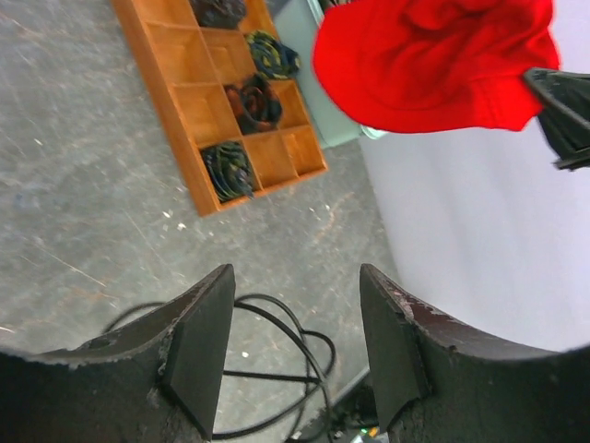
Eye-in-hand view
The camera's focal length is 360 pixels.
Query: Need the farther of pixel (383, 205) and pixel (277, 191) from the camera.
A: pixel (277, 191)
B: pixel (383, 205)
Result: B
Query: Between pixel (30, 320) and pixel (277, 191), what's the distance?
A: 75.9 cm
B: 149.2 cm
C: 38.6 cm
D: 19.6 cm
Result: C
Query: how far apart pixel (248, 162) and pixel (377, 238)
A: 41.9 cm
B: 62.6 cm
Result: A
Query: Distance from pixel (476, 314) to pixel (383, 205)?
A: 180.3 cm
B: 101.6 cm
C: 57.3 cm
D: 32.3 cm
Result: D
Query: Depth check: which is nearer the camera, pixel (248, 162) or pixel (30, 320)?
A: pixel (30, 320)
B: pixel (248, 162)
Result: A
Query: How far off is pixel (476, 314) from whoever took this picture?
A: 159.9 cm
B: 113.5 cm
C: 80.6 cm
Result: C
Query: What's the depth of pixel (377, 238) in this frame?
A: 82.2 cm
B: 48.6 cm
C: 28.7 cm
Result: A
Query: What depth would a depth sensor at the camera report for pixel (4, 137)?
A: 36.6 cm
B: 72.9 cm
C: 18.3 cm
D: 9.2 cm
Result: A
